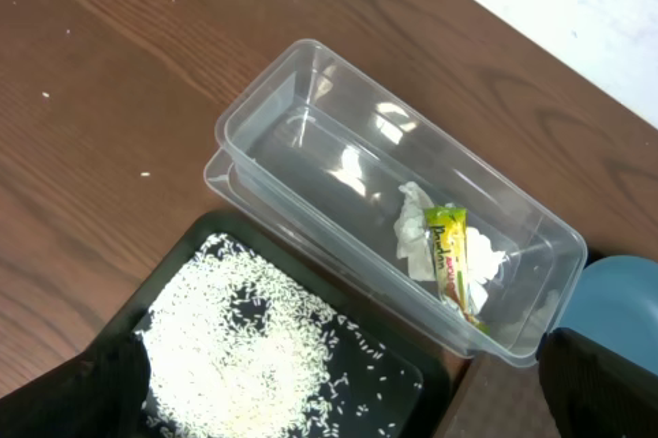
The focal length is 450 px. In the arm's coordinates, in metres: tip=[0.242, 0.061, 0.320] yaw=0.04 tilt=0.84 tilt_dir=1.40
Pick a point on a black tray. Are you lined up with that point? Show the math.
Black tray: at (411, 407)
Going straight down, the gripper lands at: (252, 361)
Gap right in the picture ≈ 0.148 m
Gap up in the picture ≈ -0.038 m
Picture right, in the arm's axes = (cos(yaw), sin(yaw)) = (cos(0.04), sin(0.04)) = (0.999, 0.040)
Picture up, in the arm's axes = (-sin(yaw), cos(yaw)) = (-0.040, 0.999)
Move = gap right × picture right + gap up × picture up = 0.148 × (0.999, 0.040) + (-0.038) × (-0.040, 0.999) = (0.149, -0.032) m
Target = tip + move = (0.242, 0.061) + (0.149, -0.032) = (0.391, 0.029) m
Distance to move = √(0.149² + (-0.032)²) = 0.152 m
Lined up (within 0.02 m)? 0.152 ≥ 0.02, so no
